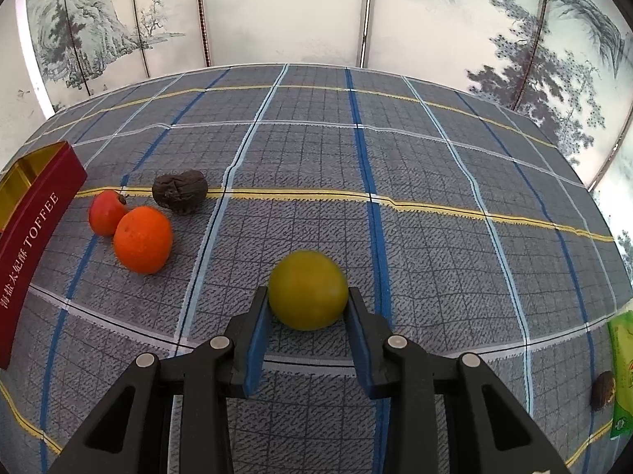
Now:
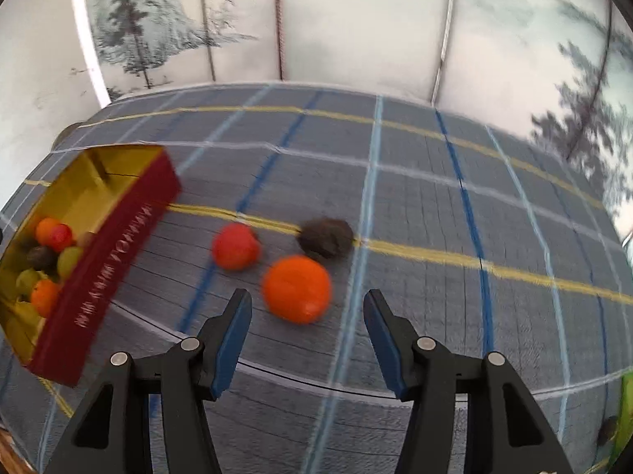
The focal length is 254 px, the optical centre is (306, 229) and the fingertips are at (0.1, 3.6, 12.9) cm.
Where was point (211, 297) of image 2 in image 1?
[91, 264]
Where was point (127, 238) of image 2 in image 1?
[37, 225]
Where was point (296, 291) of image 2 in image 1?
[130, 238]
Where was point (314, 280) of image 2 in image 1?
[145, 224]
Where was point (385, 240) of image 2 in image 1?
[248, 186]
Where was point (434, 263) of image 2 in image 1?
[305, 202]
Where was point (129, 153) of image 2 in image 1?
[47, 155]
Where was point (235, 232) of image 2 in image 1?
[102, 198]
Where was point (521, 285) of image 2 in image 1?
[436, 219]
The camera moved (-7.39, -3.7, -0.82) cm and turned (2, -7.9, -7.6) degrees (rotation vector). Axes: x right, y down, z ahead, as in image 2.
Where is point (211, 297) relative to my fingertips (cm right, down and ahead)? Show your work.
Match in image 1: (91, 264)
Lens distortion: too large to triangulate
Depth by eye ~ 16.3 cm
Right of the camera ~ -6.6 cm
Down from the camera ~ 4.7 cm
Offset = (right, down, depth) - fingertips = (-6.6, 4.7, 16.3) - (0.1, 3.6, 12.9) = (-6.7, 1.1, 3.4) cm
Would closing now pinch that exact spot? no
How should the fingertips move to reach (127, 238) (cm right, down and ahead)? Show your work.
Match in image 1: (37, 225)
Lens distortion: too large to triangulate
Depth by eye ~ 17.0 cm
Right of the camera ~ -14.7 cm
Down from the camera ~ 0.7 cm
Offset = (right, down, depth) - fingertips = (-14.7, 0.7, 17.0) - (0.1, 3.6, 12.9) = (-14.8, -2.9, 4.1) cm
Would closing now pinch that exact spot? no
